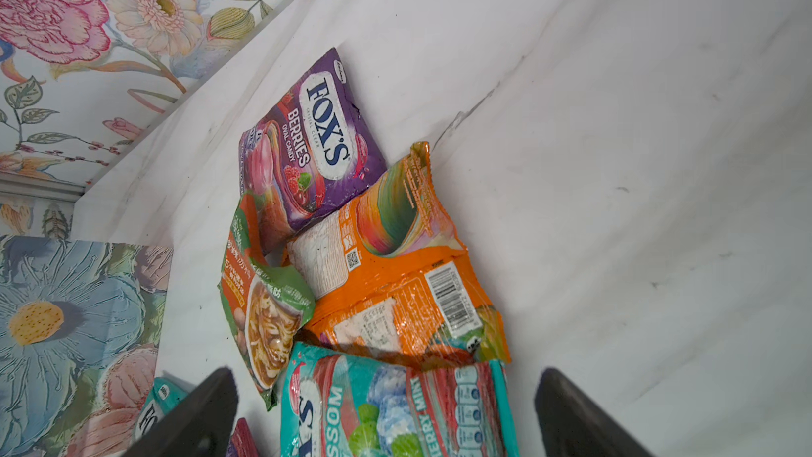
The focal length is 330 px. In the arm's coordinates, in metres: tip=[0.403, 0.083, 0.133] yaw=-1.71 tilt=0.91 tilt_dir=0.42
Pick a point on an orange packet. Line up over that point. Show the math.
Orange packet: pixel (383, 266)
Going straight down, the gripper lands at: (489, 343)
Offset right in the picture: about -0.055 m
Offset up in the picture: about 0.040 m
Picture right, in the arm's axes = (cos(yaw), sin(yaw)) = (cos(-1.71), sin(-1.71)) = (-0.139, -0.990)
Picture up, in the arm's axes = (-sin(yaw), cos(yaw)) = (0.990, -0.139)
Move = offset right * picture right + offset up * picture up = -0.055 * (-0.139, -0.990) + 0.040 * (0.990, -0.139) = (0.047, 0.049) m
Goal = tip + move = (0.403, 0.083) + (0.047, 0.049) = (0.450, 0.132) m
Distance to move = sqrt(0.047^2 + 0.049^2) = 0.068 m
Lined up before moving (within 0.02 m)? 0.068 >= 0.02, so no
